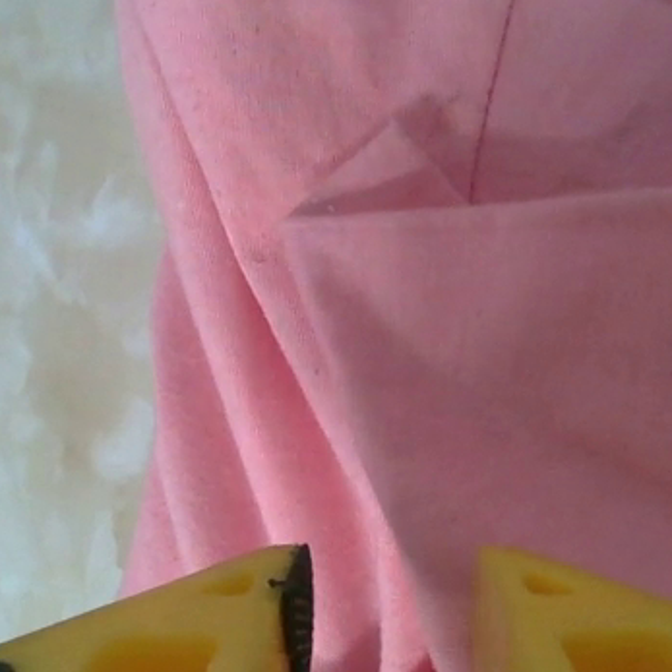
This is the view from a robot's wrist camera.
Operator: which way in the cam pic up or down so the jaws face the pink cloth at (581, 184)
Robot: up
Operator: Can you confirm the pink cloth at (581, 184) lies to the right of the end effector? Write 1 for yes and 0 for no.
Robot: 1
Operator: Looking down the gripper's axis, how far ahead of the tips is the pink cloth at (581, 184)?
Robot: 4.3 cm
